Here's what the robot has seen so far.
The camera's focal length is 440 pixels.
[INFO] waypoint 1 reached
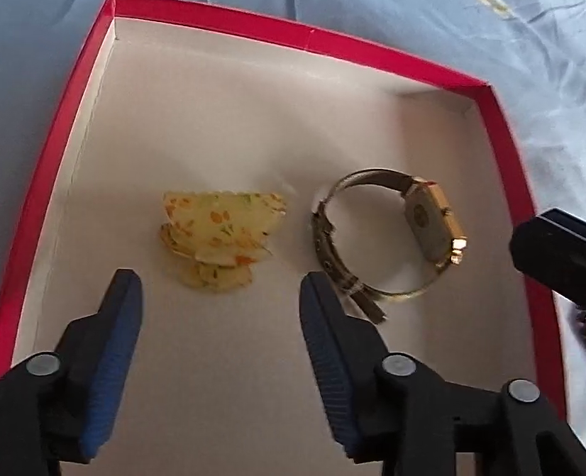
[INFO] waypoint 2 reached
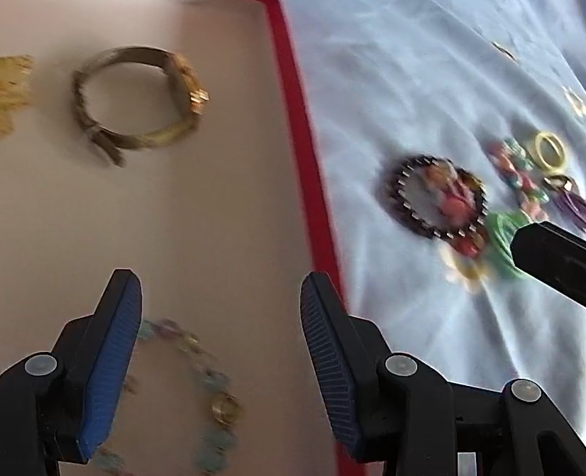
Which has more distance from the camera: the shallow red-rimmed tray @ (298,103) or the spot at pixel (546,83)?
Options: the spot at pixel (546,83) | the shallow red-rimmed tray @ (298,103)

the spot at pixel (546,83)

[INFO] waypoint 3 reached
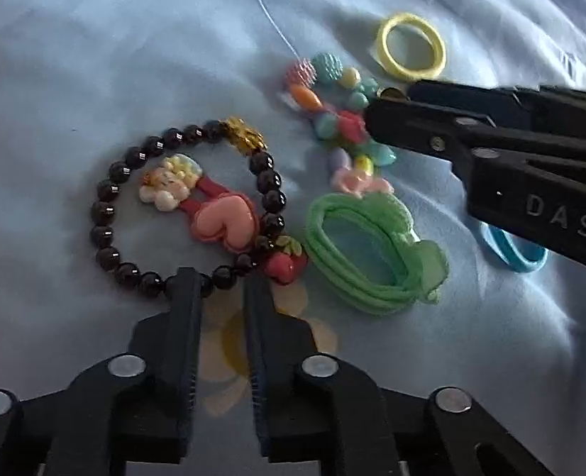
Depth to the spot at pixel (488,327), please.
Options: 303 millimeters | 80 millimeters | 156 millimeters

156 millimeters

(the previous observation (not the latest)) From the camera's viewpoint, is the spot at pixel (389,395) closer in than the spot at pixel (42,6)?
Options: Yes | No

Yes

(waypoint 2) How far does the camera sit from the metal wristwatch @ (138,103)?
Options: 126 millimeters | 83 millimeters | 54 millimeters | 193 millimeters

193 millimeters

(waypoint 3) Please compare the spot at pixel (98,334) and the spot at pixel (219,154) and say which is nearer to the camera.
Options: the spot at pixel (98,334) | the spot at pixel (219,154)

the spot at pixel (98,334)

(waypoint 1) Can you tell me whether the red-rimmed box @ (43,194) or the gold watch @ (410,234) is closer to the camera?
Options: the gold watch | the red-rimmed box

the red-rimmed box

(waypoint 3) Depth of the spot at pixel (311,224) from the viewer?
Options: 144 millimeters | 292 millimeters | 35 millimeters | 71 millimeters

144 millimeters

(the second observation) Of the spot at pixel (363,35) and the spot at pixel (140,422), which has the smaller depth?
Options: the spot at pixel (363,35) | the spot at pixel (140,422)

the spot at pixel (140,422)

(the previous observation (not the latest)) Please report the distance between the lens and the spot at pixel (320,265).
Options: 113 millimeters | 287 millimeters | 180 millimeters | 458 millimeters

180 millimeters

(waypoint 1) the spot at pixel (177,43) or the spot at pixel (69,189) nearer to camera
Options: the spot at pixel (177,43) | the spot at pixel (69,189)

the spot at pixel (69,189)

